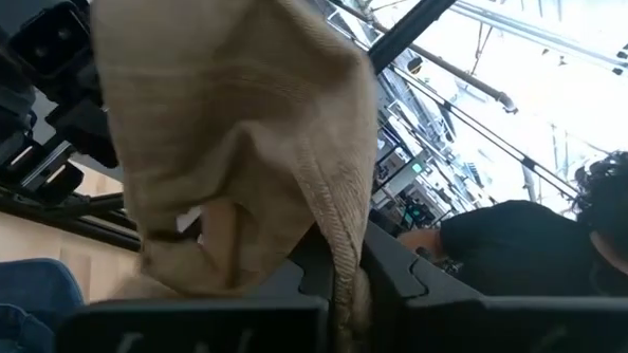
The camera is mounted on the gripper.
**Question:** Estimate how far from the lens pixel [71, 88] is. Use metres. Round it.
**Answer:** Its depth is about 0.23 m.

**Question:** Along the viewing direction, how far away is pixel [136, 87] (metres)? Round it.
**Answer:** 0.11 m from the camera.

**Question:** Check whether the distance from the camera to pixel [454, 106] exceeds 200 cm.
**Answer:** Yes

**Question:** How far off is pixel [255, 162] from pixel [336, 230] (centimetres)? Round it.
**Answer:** Close to 5 cm.

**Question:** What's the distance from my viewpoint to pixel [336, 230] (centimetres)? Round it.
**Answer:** Roughly 8 cm.

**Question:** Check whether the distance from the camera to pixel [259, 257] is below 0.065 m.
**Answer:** No

